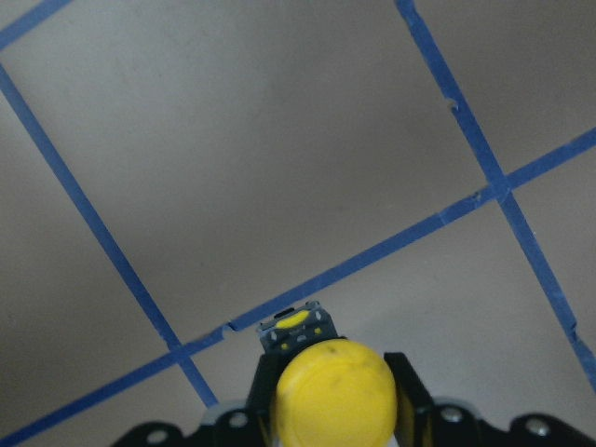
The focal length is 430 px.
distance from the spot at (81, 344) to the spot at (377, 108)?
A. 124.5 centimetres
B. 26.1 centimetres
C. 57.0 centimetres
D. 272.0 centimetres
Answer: B.
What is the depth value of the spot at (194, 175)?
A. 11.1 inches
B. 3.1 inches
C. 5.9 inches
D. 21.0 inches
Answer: A.
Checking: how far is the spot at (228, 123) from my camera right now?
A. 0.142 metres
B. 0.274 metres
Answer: B.
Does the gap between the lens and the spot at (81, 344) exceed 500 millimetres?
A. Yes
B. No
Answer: B.
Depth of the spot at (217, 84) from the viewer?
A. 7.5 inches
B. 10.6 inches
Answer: B.
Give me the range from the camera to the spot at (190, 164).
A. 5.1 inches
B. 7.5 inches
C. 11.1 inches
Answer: C.
